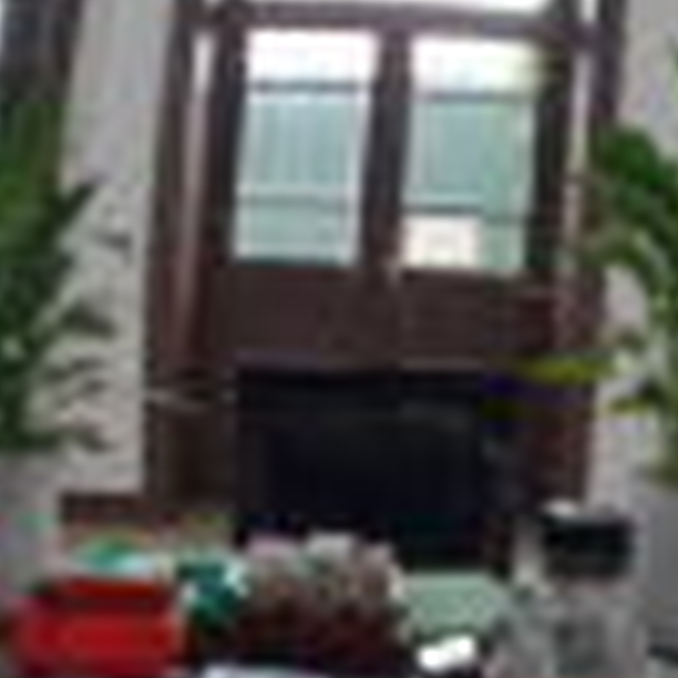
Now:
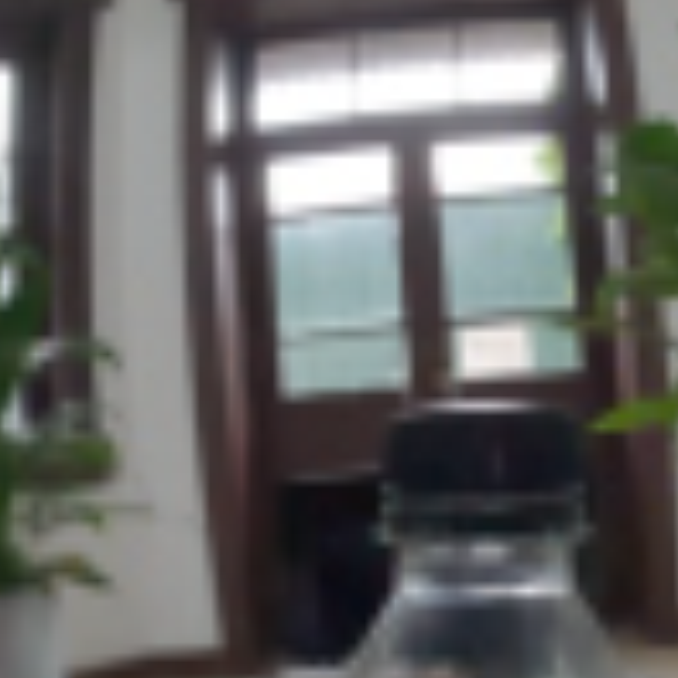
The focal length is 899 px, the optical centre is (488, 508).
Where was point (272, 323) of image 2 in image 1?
[232, 185]
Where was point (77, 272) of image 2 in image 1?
[54, 113]
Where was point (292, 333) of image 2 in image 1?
[249, 197]
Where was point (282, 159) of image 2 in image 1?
[269, 29]
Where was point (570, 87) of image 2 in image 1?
[561, 3]
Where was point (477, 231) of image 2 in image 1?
[446, 125]
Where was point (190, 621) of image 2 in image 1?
[113, 464]
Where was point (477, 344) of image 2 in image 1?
[426, 233]
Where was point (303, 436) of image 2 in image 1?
[244, 297]
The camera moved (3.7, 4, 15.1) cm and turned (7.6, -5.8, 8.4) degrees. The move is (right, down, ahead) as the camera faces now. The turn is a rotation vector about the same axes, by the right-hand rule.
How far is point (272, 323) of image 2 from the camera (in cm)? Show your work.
Same point in image 1: (232, 185)
Lens distortion: too large to triangulate
Depth by eye ≈ 392.8 cm
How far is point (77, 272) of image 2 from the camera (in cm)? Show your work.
Same point in image 1: (54, 113)
Lens distortion: too large to triangulate
Depth by eye ≈ 340.5 cm
